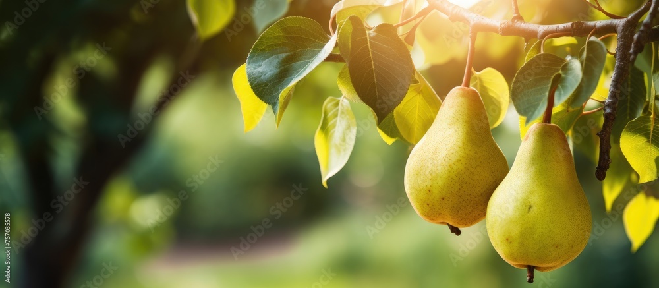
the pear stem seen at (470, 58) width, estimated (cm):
0.4
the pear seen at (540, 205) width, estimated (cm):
5.9
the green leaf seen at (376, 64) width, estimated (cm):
3.6
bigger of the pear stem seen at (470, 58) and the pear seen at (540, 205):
pear
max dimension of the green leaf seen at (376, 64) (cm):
5.7
